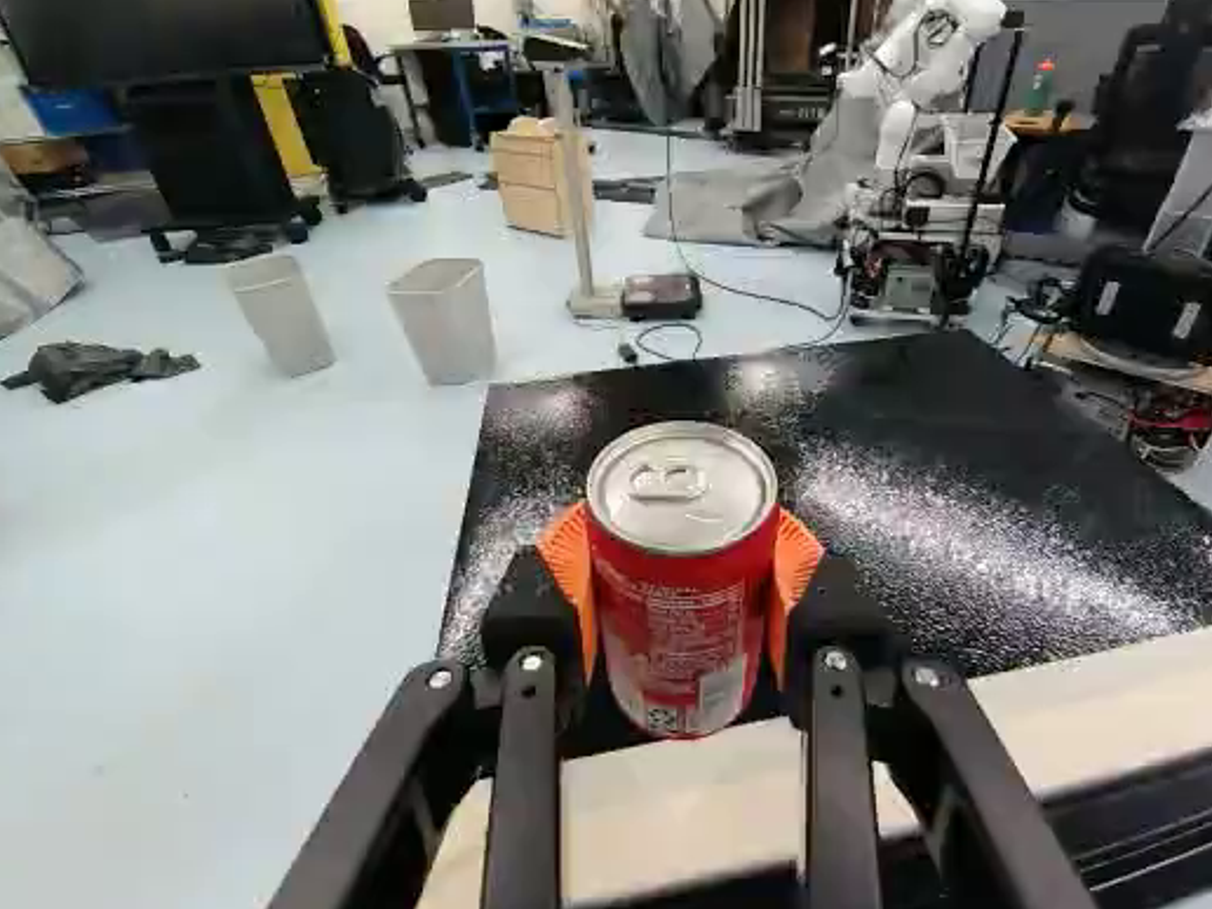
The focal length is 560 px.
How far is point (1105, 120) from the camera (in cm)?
203.4
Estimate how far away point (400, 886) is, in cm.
9.7
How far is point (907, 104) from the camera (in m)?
2.012
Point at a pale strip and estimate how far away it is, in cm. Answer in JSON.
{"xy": [1116, 729], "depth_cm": 24.3}
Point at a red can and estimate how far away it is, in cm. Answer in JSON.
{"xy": [682, 607], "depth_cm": 15.9}
